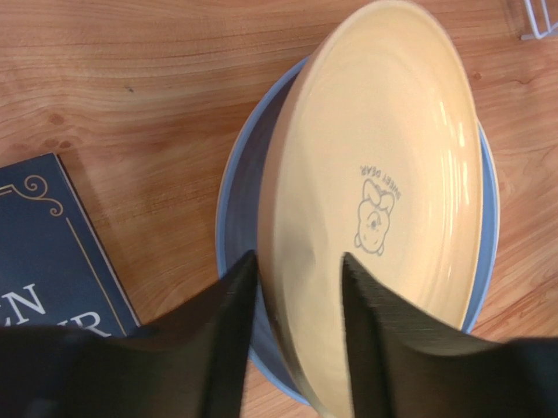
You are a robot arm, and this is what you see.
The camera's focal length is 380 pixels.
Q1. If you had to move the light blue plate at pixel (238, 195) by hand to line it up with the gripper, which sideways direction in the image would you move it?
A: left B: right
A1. B

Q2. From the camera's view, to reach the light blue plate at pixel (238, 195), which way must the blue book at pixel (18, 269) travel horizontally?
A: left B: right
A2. B

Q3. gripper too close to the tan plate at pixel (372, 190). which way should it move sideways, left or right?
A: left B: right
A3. A

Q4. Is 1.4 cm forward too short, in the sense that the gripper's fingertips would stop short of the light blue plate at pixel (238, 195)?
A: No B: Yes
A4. B

